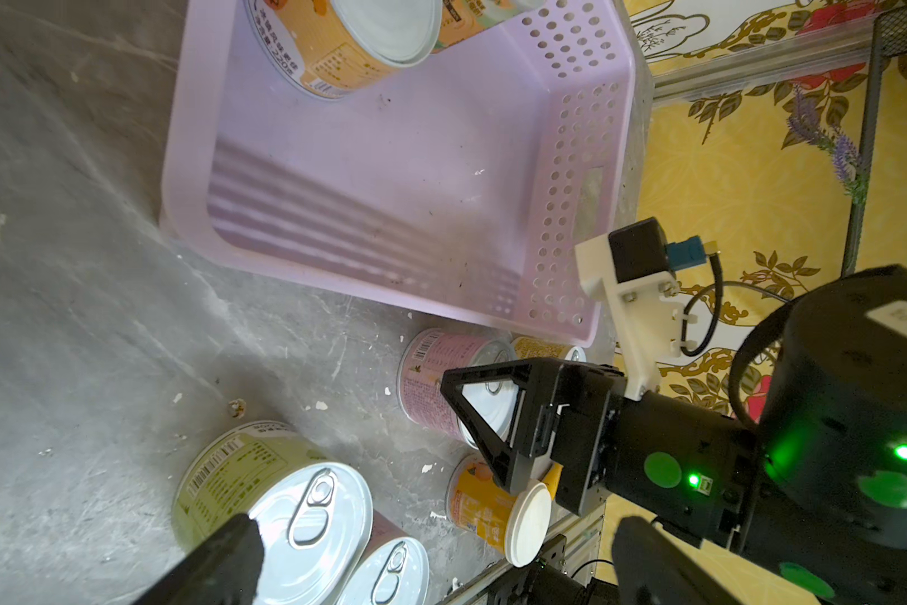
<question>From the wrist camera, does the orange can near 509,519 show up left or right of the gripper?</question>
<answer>The answer is right.</answer>
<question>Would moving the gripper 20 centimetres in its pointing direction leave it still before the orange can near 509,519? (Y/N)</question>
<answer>N.</answer>
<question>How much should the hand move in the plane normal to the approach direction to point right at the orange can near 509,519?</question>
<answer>It's 6.3 centimetres right and 18.3 centimetres down in the gripper's frame.</answer>
